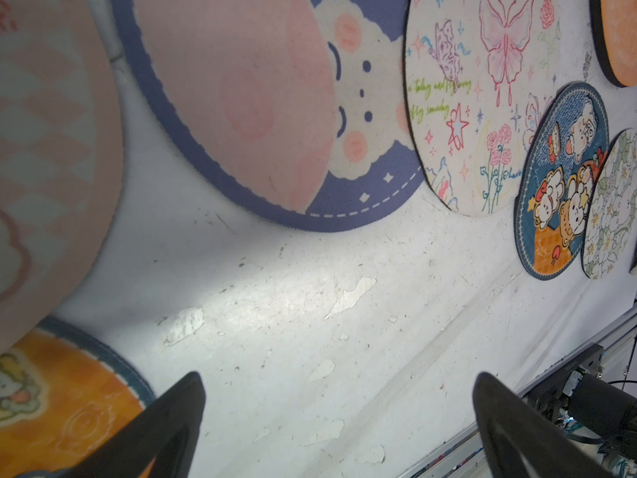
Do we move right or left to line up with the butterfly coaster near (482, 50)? right
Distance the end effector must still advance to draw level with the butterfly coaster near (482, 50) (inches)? 5.8
